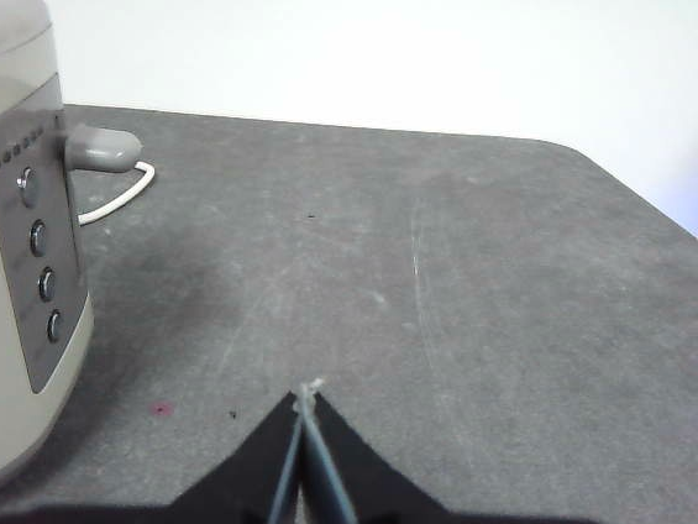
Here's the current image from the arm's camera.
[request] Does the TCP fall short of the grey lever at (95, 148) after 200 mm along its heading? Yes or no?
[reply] no
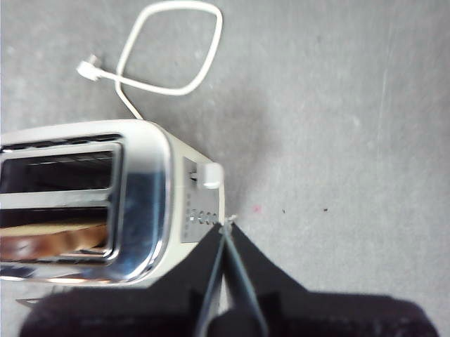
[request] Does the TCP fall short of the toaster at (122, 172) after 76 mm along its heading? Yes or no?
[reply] yes
